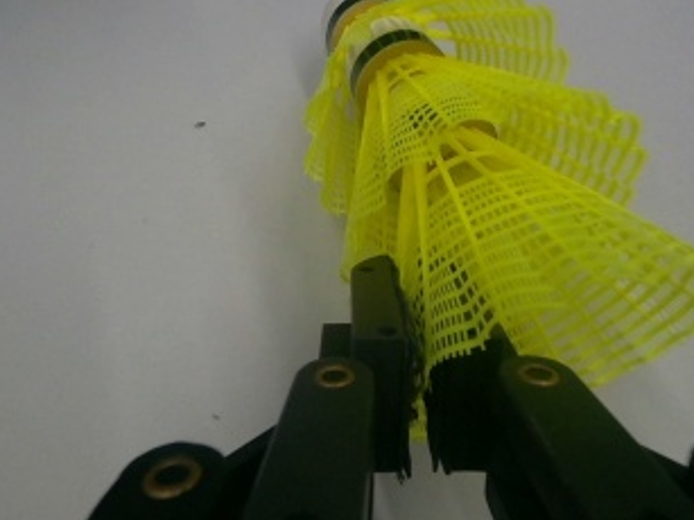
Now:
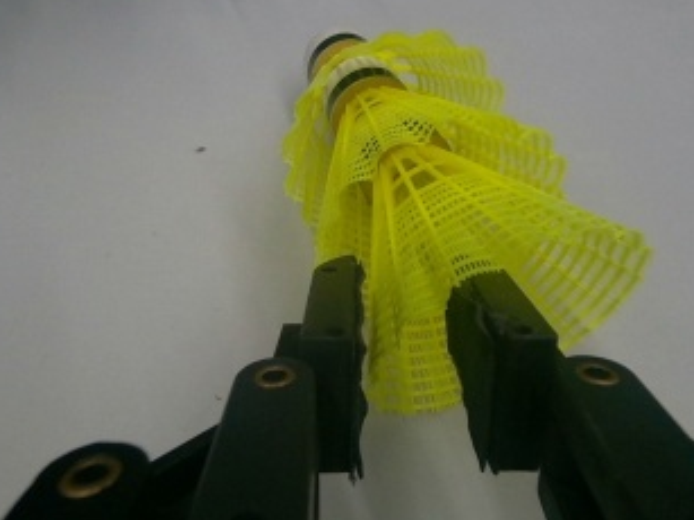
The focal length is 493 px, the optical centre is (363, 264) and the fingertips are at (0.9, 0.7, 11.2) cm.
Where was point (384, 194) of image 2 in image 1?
[416, 186]
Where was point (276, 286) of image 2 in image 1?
[295, 282]
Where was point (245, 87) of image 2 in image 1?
[255, 52]
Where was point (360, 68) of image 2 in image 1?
[393, 31]
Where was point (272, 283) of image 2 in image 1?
[289, 280]
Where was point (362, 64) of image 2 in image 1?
[396, 25]
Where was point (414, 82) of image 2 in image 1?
[452, 51]
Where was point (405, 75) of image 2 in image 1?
[443, 43]
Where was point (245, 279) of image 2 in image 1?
[258, 274]
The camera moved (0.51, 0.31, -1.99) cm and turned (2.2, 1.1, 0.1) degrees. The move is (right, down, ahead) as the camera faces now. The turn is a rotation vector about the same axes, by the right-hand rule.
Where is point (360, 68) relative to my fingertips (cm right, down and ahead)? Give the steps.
Match in image 1: (393, 31)
Lens distortion: small
Corrected for the turn = (393, 31) rotated by (-2.2, -1.1, -0.1) degrees = (383, 54)
Shift in x = 383 - 360 = 23 px
Pixels from centre = 383 - 363 = 20 px
Depth = (focal length * move right - pixels from centre * move ahead) / shift = (493 * 0.51 - 20 * (-1.99)) / 23 = (251.43 - (-39.8)) / 23 = 291.23 / 23 = 12.7 cm
Right of the camera = (x - centre x) * depth / focal length = (360 - 363) * 12.7 / 493 = -0.1 cm
Down from the camera = (y - centre y) * depth / focal length = (68 - 264) * 12.7 / 493 = -5.0 cm
From the fingertips = (right, down, depth) - fingertips = (-0.1, -5.0, 12.7) - (0.9, 0.7, 11.2) = (-1.0, -5.7, 1.5) cm
Is that point where the fingertips would close? no
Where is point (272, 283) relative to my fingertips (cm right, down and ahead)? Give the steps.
Match in image 1: (289, 280)
Lens distortion: small
Corrected for the turn = (289, 280) rotated by (-2.2, -1.1, -0.1) degrees = (279, 299)
Shift in y = 299 - 283 = 16 px
Pixels from centre = 299 - 264 = 35 px
Depth = (focal length * move down - pixels from centre * move ahead) / shift = (493 * 0.31 - 35 * (-1.99)) / 16 = (152.83 - (-69.65)) / 16 = 222.48 / 16 = 13.9 cm
Right of the camera = (x - centre x) * depth / focal length = (272 - 363) * 13.9 / 493 = -2.6 cm
Down from the camera = (y - centre y) * depth / focal length = (283 - 264) * 13.9 / 493 = 0.5 cm
From the fingertips = (right, down, depth) - fingertips = (-2.6, 0.5, 13.9) - (0.9, 0.7, 11.2) = (-3.5, -0.2, 2.7) cm
Is that point where the fingertips would close? no
